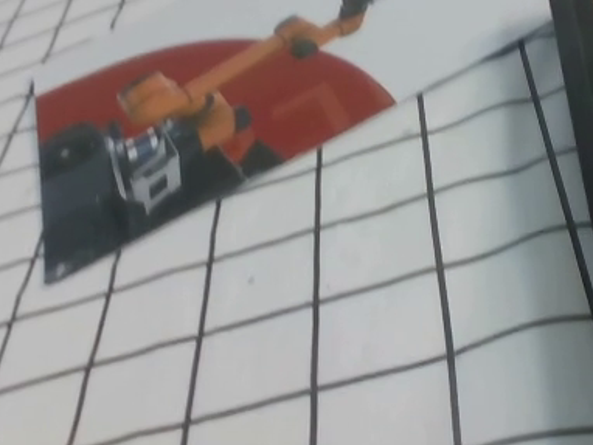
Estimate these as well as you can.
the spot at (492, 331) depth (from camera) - 300 millimeters
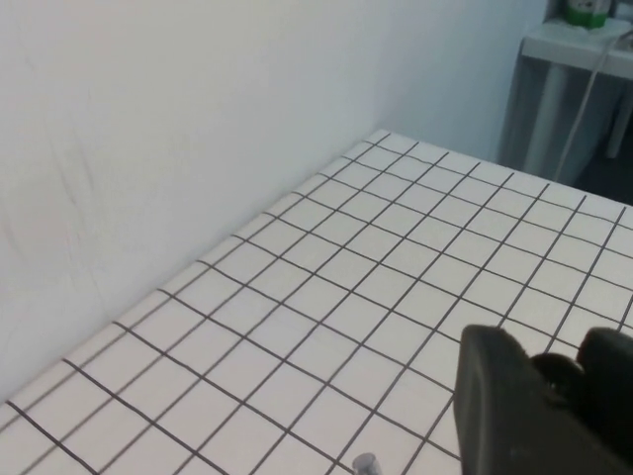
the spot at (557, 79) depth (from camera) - 1116 millimeters
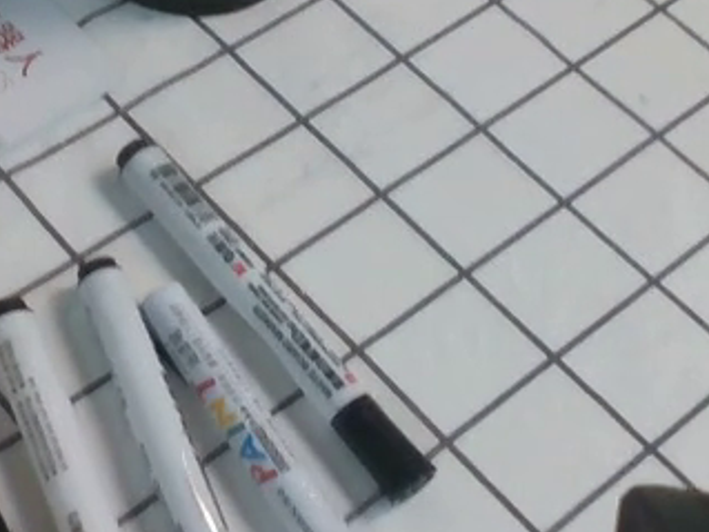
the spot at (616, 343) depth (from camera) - 425 millimeters
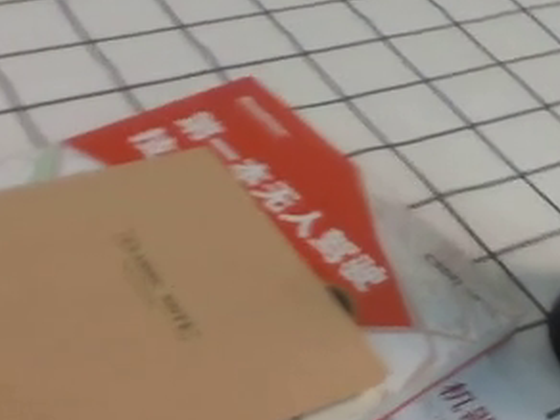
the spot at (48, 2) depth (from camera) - 568 millimeters
